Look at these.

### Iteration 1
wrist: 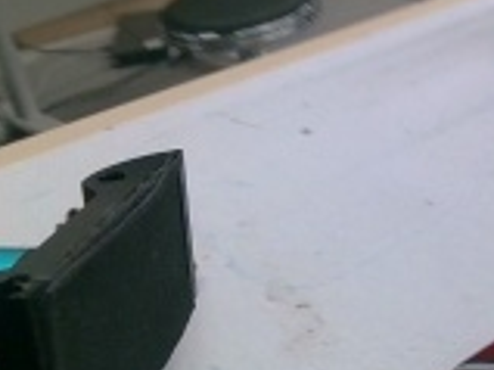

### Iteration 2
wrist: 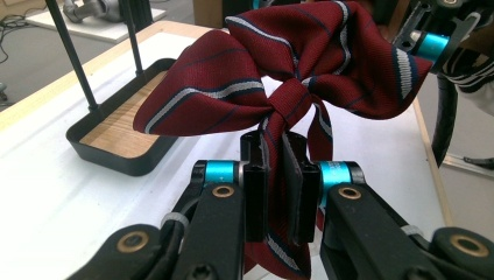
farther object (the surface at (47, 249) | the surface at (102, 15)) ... surface at (102, 15)

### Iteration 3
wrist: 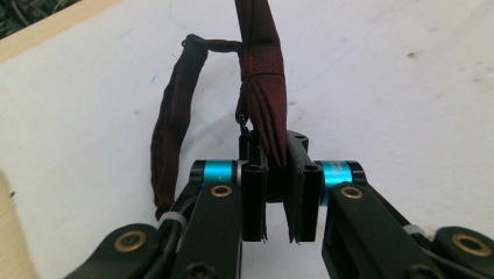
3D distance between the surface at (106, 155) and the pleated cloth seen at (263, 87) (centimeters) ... 14.1
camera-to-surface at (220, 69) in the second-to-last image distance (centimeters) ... 9.4
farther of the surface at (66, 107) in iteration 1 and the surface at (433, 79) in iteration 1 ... surface at (66, 107) in iteration 1
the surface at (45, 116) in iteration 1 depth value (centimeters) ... 182.1
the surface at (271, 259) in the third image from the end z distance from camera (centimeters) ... 29.3
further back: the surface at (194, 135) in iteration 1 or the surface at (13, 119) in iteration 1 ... surface at (13, 119) in iteration 1
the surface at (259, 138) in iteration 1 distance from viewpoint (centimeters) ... 38.6
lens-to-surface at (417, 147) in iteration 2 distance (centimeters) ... 33.1
